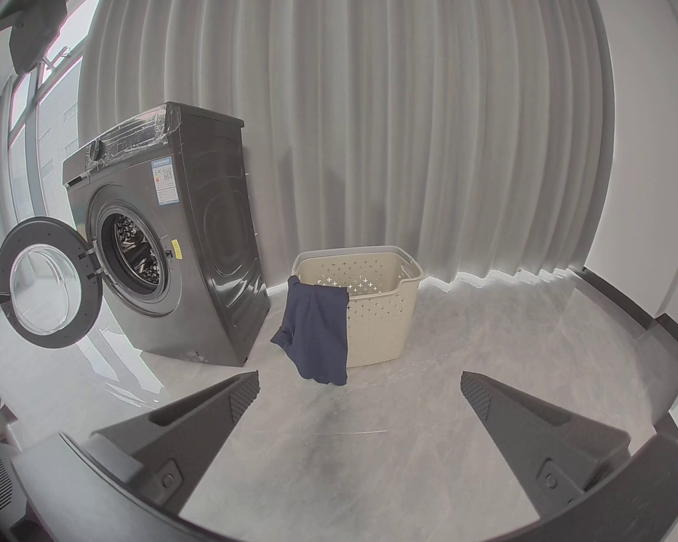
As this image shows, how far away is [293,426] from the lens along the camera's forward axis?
555 mm

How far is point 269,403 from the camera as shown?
623 mm

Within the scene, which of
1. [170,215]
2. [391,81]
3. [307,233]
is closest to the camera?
[170,215]

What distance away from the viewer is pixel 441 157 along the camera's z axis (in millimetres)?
857

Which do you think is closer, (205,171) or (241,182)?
(205,171)

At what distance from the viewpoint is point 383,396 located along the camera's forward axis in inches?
24.78

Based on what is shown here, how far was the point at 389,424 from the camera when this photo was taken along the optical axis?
1.783 ft

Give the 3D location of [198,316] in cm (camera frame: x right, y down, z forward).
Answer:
(-43.5, 14.1, 60.7)

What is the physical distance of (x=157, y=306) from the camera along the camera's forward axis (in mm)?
612

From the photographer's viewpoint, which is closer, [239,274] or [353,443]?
[353,443]

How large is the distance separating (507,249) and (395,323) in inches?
39.81

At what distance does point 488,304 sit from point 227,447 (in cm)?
126.1

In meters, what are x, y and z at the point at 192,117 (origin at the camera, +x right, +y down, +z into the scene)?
(-0.380, -0.385, 0.418)

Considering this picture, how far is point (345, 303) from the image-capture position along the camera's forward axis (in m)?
0.54

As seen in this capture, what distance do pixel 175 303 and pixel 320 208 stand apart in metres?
0.76

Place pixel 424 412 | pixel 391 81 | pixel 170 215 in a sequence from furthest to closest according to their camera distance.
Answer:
pixel 391 81
pixel 424 412
pixel 170 215

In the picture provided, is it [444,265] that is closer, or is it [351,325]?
[351,325]

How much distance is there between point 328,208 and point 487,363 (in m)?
0.98

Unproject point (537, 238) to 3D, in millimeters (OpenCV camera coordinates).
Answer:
(1250, -199, 1046)

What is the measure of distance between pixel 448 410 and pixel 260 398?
596 millimetres

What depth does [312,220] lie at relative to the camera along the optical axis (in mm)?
1061

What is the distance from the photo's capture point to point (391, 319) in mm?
643

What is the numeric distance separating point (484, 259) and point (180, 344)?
1547 millimetres
